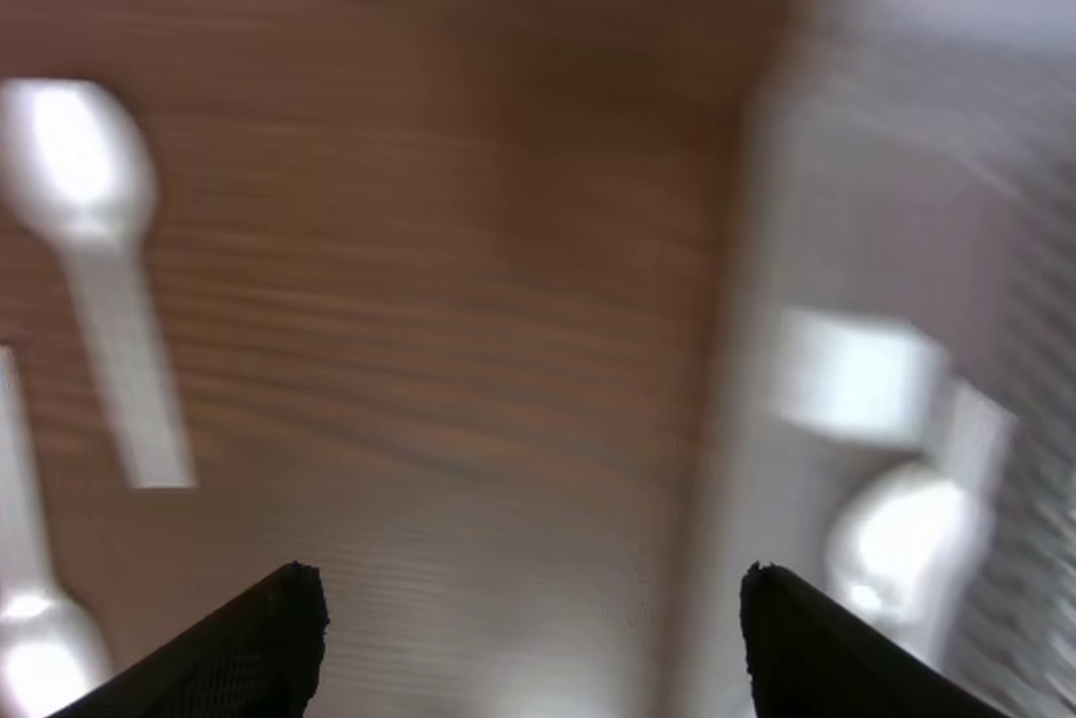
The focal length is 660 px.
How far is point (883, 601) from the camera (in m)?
0.270
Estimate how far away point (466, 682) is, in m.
0.276
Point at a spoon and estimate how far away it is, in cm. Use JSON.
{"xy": [76, 175], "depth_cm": 27.5}
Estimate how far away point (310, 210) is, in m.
0.274
